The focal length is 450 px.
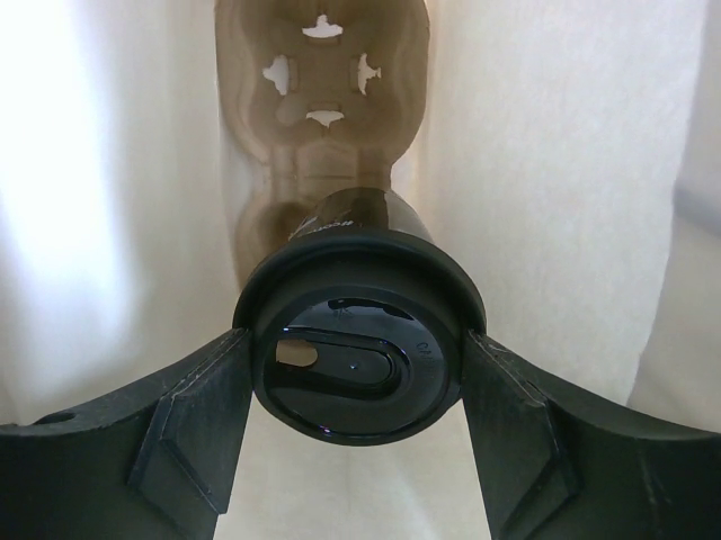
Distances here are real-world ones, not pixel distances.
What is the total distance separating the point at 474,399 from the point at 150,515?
3.55 inches

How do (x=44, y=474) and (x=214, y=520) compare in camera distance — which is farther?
(x=214, y=520)

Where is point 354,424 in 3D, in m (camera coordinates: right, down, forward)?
(-0.001, 0.051, 0.146)

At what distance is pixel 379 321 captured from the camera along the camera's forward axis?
0.428 ft

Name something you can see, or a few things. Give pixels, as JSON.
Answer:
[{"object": "takeout coffee", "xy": [361, 219]}, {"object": "pulp cup carrier", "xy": [321, 113]}]

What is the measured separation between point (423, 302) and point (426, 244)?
20mm

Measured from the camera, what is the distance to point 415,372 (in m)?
0.135

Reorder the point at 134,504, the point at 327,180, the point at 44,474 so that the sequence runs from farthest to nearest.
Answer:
the point at 327,180 > the point at 134,504 > the point at 44,474

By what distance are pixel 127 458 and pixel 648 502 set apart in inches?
2.92

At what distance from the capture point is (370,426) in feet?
0.478

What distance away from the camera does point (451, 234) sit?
202mm

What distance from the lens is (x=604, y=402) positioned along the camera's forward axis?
0.084 metres

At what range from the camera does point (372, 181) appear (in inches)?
8.07

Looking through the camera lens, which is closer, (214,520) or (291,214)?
(214,520)

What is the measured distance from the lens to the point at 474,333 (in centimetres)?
13.8

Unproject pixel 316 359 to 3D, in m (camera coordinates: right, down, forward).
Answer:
(-0.013, 0.029, 0.141)

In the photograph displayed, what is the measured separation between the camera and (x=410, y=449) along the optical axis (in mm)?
233

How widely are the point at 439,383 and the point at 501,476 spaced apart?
3.3 centimetres
